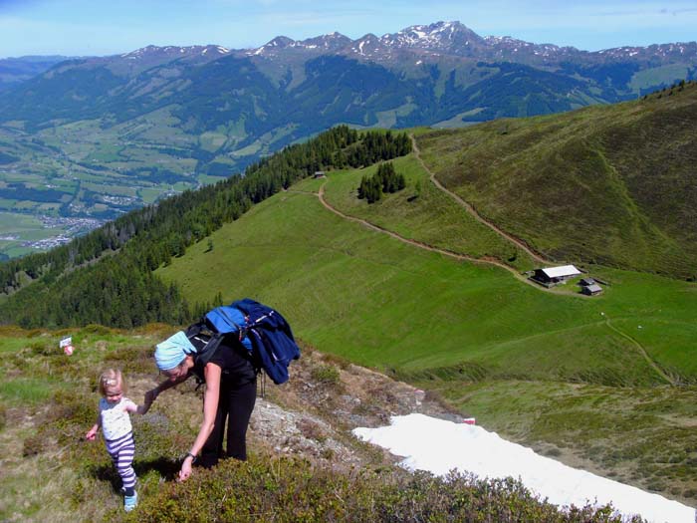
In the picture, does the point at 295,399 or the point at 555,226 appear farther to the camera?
the point at 555,226

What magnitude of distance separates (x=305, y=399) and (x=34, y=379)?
995 cm

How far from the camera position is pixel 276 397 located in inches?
754

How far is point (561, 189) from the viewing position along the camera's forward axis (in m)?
79.1

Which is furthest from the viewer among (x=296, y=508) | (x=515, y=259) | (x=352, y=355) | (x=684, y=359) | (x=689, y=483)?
(x=515, y=259)

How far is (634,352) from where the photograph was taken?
40219 millimetres

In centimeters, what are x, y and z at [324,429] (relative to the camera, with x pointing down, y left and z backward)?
(550, 80, -1631)

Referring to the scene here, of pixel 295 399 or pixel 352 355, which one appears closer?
pixel 295 399

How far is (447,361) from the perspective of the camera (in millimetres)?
43906

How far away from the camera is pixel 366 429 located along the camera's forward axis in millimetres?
19906

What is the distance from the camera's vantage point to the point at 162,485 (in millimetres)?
8641

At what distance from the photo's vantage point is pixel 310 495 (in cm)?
784

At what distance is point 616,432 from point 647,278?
41259mm

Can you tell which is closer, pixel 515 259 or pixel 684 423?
pixel 684 423

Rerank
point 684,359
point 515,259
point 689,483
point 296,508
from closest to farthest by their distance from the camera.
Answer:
point 296,508, point 689,483, point 684,359, point 515,259

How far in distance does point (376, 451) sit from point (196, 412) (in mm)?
5999

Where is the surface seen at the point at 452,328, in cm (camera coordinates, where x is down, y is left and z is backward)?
(735, -1147, -5500)

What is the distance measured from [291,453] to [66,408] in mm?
5789

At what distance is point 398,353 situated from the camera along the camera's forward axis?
52.6 metres

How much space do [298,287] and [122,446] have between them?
69.4m

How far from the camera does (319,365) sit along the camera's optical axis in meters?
24.3

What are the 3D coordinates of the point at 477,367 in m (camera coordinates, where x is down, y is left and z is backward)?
(8.50, -10.39, -40.22)

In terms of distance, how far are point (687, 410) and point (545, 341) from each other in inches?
771
